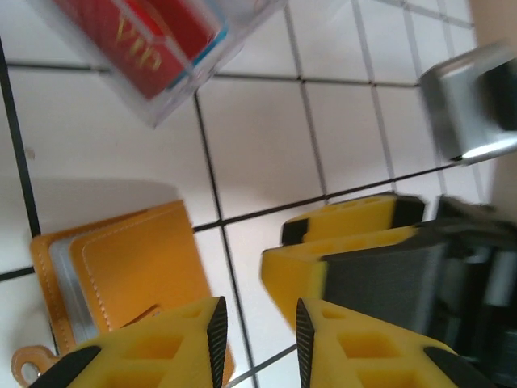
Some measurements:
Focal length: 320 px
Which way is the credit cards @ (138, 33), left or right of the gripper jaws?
left

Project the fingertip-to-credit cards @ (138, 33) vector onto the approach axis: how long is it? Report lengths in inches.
4.3 in

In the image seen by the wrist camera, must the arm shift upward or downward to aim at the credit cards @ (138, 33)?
up

